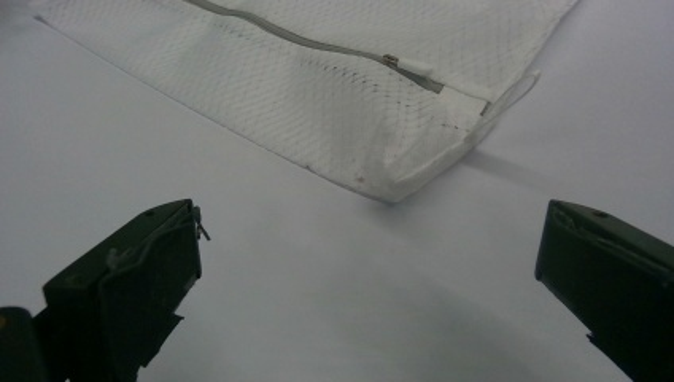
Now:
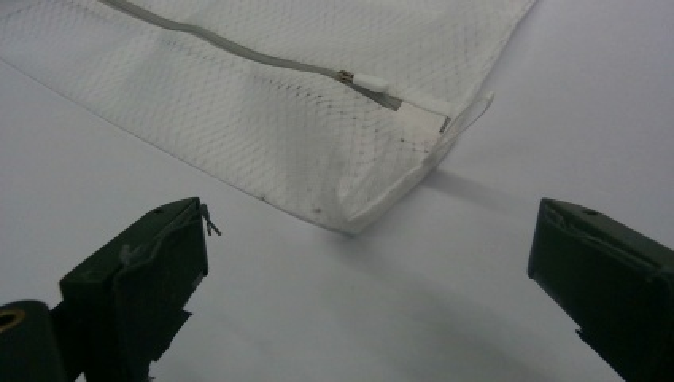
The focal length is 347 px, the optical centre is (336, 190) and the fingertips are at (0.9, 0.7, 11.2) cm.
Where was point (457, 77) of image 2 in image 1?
[498, 65]
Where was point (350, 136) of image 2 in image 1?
[395, 112]
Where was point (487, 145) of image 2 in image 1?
[526, 129]
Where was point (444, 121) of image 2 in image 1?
[485, 105]
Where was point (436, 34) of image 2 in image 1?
[479, 24]
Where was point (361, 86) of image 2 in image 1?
[405, 69]
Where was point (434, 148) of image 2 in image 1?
[475, 128]
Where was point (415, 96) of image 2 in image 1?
[457, 81]
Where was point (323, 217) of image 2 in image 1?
[365, 185]
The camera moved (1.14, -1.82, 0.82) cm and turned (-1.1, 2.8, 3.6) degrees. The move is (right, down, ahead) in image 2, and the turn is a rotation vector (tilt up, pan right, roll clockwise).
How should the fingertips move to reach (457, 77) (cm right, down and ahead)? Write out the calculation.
Same point in image 1: (498, 65)
Lens distortion: small
Without the rotation = (498, 65) rotated by (1.1, -2.8, -3.6) degrees = (471, 51)
Parallax in y = 51 − 77 = -26 px
Pixels from centre = 51 − 190 = -139 px
Depth = (focal length × move down − pixels from centre × move ahead) ÷ parallax = (347 × (-1.82) − (-139) × 0.82) ÷ (-26) = (-631.54 − (-113.98)) ÷ (-26) = -517.56 ÷ (-26) = 19.9 cm
Right of the camera = (x − centre x) × depth ÷ focal length = (457 − 336) × 19.9 ÷ 347 = 6.9 cm
Down from the camera = (y − centre y) × depth ÷ focal length = (77 − 190) × 19.9 ÷ 347 = -6.5 cm
From the fingertips = (right, down, depth) − fingertips = (6.9, -6.5, 19.9) − (0.9, 0.7, 11.2) = (6.0, -7.2, 8.7) cm
Is that point where the fingertips would close? no
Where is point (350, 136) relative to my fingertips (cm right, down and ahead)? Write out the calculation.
Same point in image 1: (395, 112)
Lens distortion: small
Without the rotation = (395, 112) rotated by (1.1, -2.8, -3.6) degrees = (373, 103)
Parallax in y = 103 − 136 = -33 px
Pixels from centre = 103 − 190 = -87 px
Depth = (focal length × move down − pixels from centre × move ahead) ÷ parallax = (347 × (-1.82) − (-87) × 0.82) ÷ (-33) = (-631.54 − (-71.34)) ÷ (-33) = -560.2 ÷ (-33) = 17.0 cm
Right of the camera = (x − centre x) × depth ÷ focal length = (350 − 336) × 17.0 ÷ 347 = 0.7 cm
Down from the camera = (y − centre y) × depth ÷ focal length = (136 − 190) × 17.0 ÷ 347 = -2.6 cm
From the fingertips = (right, down, depth) − fingertips = (0.7, -2.6, 17.0) − (0.9, 0.7, 11.2) = (-0.2, -3.3, 5.8) cm
Is that point where the fingertips would close? no
